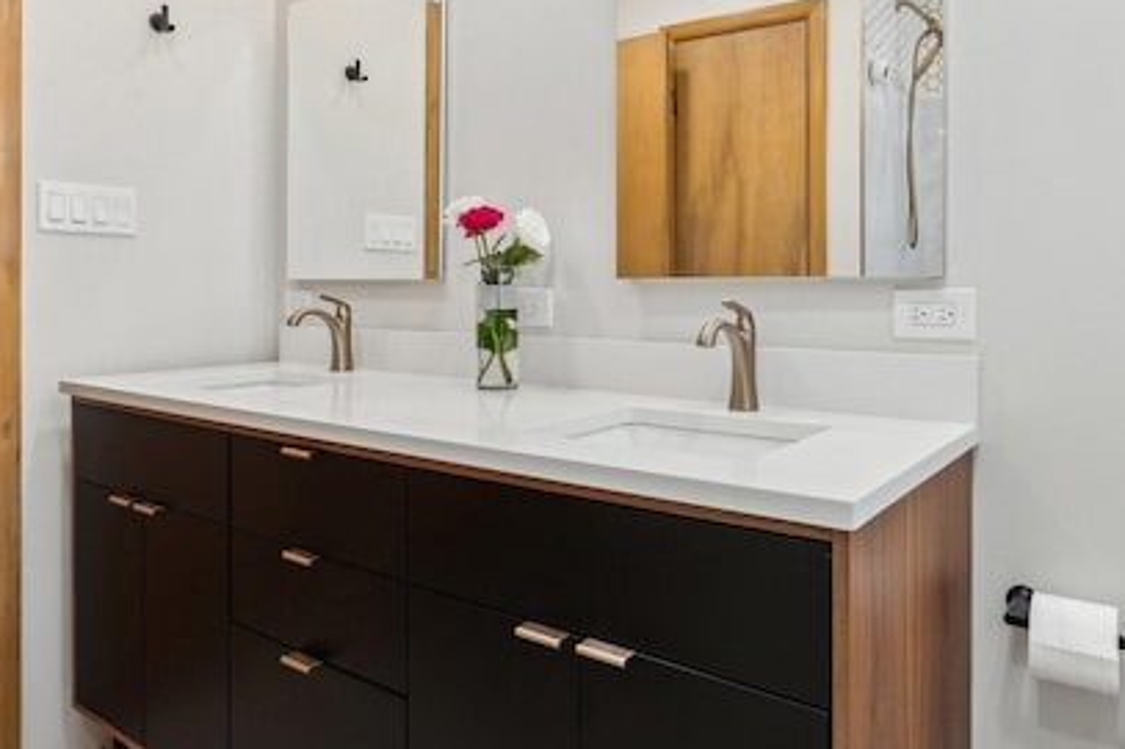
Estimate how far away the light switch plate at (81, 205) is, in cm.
207.0
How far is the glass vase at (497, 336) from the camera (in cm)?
181.0
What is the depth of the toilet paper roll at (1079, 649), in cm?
120.9
